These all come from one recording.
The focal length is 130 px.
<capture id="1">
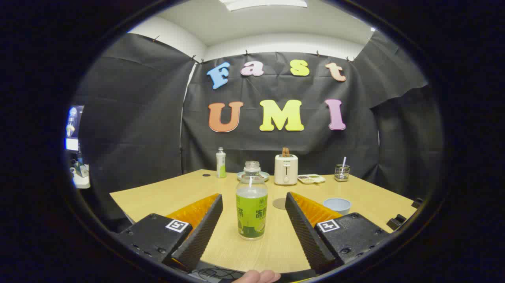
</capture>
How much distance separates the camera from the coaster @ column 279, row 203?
39.0 cm
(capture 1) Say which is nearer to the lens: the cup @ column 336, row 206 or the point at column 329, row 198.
The cup @ column 336, row 206
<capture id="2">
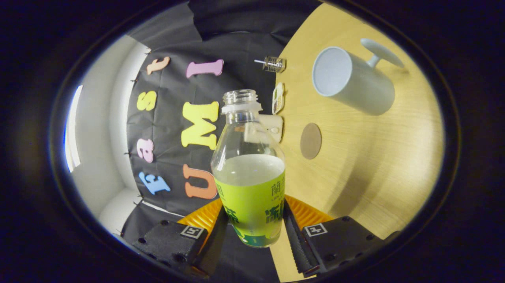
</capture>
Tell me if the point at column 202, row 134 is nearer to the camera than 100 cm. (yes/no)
Yes
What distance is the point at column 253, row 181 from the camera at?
7.7 cm
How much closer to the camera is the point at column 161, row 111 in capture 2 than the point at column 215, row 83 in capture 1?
26.9 cm
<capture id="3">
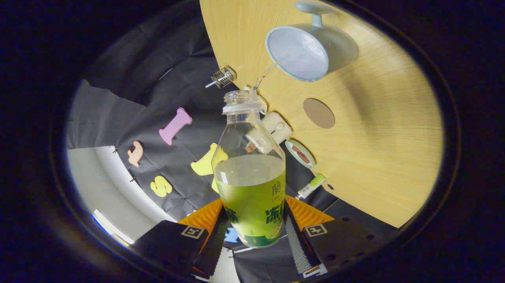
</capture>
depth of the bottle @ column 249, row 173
7.5 cm
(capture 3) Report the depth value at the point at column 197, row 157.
77.9 cm
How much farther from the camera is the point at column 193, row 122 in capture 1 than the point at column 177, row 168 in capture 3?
15.4 cm
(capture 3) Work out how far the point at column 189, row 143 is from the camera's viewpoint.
76.2 cm
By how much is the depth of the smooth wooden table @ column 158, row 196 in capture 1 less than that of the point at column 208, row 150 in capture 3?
44.7 cm
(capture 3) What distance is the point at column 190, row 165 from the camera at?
78.6 cm
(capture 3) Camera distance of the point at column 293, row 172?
78.8 cm
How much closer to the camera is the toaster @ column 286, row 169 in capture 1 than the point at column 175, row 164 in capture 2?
19.9 cm
